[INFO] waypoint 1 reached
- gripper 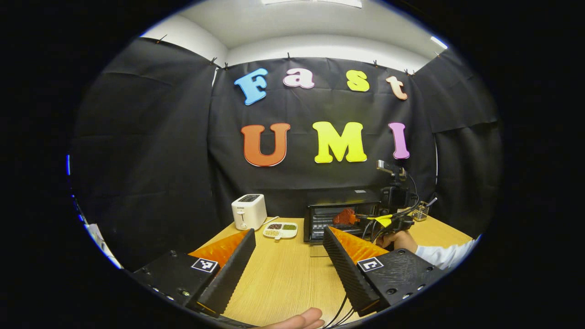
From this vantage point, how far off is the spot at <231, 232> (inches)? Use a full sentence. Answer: Relative to the camera, the spot at <231, 232> sits at a depth of 23.1 inches.
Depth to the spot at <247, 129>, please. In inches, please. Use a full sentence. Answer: The spot at <247, 129> lies at roughly 34.0 inches from the camera.
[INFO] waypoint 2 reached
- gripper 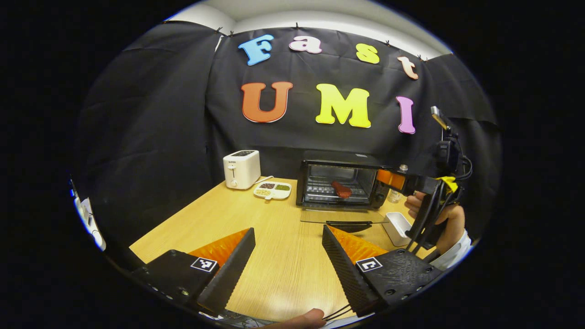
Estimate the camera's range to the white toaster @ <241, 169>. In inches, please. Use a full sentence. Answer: The depth of the white toaster @ <241, 169> is 22.6 inches.
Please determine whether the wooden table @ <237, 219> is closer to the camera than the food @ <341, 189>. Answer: yes
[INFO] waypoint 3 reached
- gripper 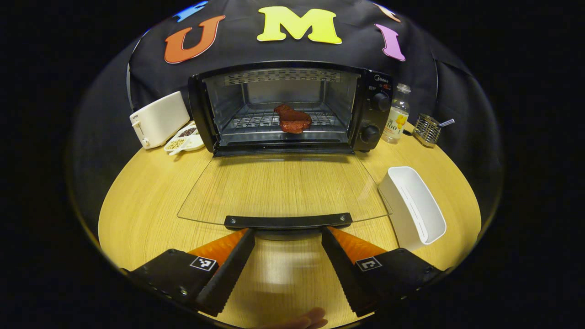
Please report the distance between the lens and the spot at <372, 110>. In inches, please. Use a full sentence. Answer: The depth of the spot at <372, 110> is 7.7 inches.
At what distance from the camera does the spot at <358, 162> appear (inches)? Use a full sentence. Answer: The depth of the spot at <358, 162> is 10.5 inches.
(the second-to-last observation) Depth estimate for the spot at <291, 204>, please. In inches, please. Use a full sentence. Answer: Looking through the camera, the spot at <291, 204> is about 21.1 inches away.
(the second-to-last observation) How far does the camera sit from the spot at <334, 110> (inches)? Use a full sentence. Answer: The depth of the spot at <334, 110> is 29.7 inches.
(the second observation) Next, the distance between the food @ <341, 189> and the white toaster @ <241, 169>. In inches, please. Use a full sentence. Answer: The straight-line distance between the food @ <341, 189> and the white toaster @ <241, 169> is 16.0 inches.
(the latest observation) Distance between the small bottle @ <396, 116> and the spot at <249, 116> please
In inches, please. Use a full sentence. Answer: Taking depth into account, the small bottle @ <396, 116> and the spot at <249, 116> are 14.2 inches apart.
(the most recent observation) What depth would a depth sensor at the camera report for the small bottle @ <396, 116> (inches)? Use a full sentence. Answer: From where the picture was taken, the small bottle @ <396, 116> is about 10.3 inches away.
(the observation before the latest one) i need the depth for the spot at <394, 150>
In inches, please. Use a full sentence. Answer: Relative to the camera, the spot at <394, 150> sits at a depth of 29.5 inches.
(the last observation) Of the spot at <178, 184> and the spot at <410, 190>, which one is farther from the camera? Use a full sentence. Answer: Of the spot at <410, 190> and the spot at <178, 184>, the more distant from the viewpoint is the spot at <178, 184>.
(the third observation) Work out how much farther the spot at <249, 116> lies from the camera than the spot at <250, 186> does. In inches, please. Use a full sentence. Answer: Measured from the camera, the spot at <249, 116> sits behind the spot at <250, 186> by 4.1 inches.
